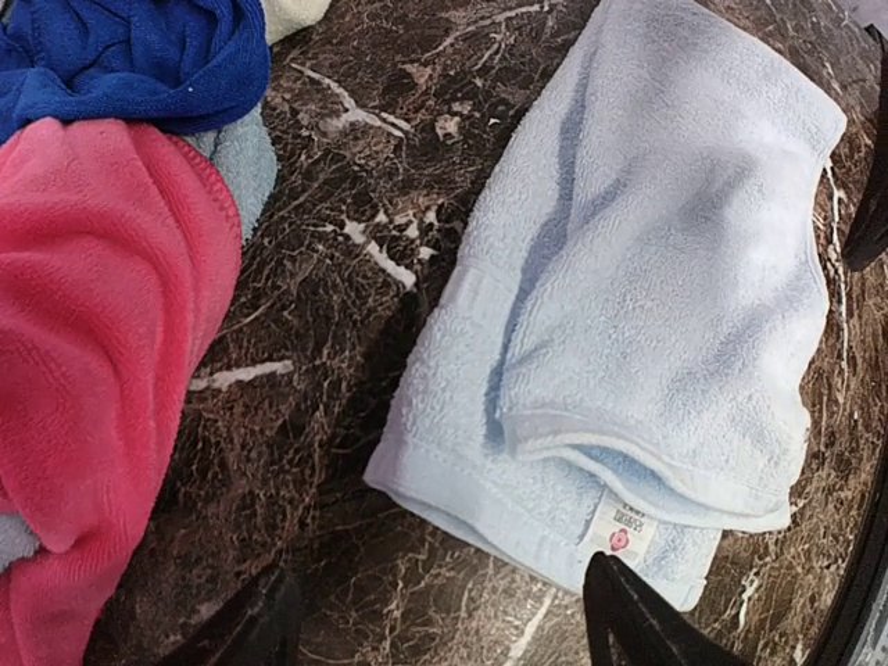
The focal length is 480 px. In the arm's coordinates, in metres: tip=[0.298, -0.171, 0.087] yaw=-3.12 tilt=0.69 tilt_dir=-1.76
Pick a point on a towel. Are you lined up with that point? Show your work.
Towel: pixel (121, 225)
Spot straight below the gripper: (409, 535)
Gap right in the image ≈ -0.085 m
Gap up in the image ≈ 0.086 m
Image right, in the arm's axes = (cos(yaw), sin(yaw)) = (cos(-3.12), sin(-3.12)) = (-1.000, -0.022)
Image up, in the arm's axes = (-sin(yaw), cos(yaw)) = (0.022, -1.000)
Move = gap right × image right + gap up × image up = -0.085 × (-1.000, -0.022) + 0.086 × (0.022, -1.000) = (0.087, -0.084) m
Target = tip + move = (0.298, -0.171) + (0.087, -0.084) = (0.385, -0.255) m
Distance to move = √(0.087² + (-0.084)²) = 0.121 m
Lined up (within 0.02 m)? 0.121 ≥ 0.02, so no
